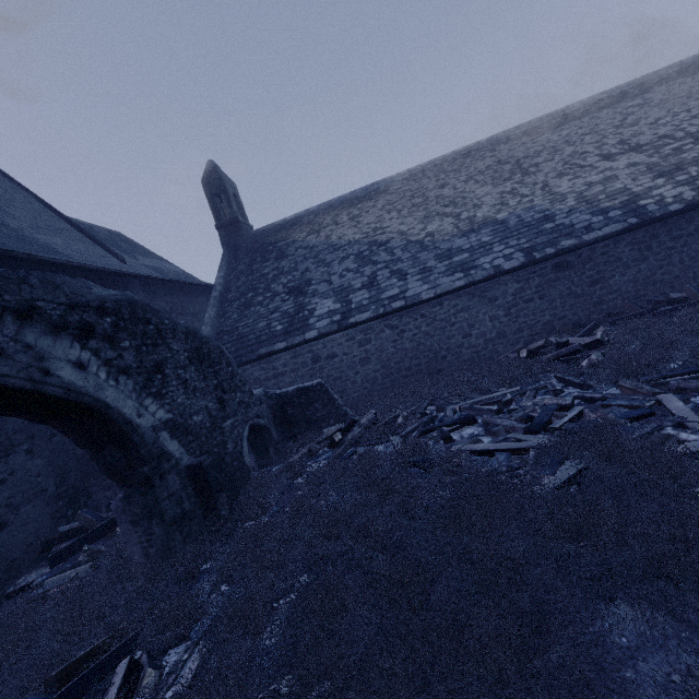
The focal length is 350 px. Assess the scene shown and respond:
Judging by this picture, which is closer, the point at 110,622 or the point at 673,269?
the point at 110,622

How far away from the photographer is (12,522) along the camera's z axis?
7.09m

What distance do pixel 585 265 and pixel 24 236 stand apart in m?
16.7

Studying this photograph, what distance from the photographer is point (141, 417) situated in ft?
17.5

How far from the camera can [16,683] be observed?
4.00 metres

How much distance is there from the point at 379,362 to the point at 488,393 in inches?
160

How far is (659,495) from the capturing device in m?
3.22

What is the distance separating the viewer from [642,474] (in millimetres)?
3717

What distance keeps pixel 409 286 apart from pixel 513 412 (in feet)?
20.4

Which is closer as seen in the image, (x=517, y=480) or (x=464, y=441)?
(x=517, y=480)

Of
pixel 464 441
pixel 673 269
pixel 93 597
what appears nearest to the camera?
pixel 93 597

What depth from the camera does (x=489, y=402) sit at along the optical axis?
776 cm

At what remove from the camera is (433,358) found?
1156 cm

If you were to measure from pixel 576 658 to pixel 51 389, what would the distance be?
5668 millimetres

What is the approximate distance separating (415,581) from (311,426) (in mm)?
6509

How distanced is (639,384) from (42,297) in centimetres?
903

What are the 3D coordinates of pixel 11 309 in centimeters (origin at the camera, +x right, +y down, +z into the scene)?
(-393, -46, 406)

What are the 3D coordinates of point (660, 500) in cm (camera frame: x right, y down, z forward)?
(279, 136, 313)

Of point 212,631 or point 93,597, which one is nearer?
point 212,631

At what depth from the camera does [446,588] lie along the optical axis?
304 centimetres

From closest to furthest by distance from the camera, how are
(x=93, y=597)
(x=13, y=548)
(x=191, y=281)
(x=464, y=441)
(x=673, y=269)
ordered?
(x=93, y=597) → (x=464, y=441) → (x=13, y=548) → (x=673, y=269) → (x=191, y=281)

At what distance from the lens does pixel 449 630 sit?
276cm

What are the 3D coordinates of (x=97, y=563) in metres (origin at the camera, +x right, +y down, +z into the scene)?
(-4.56, 3.87, 6.33)
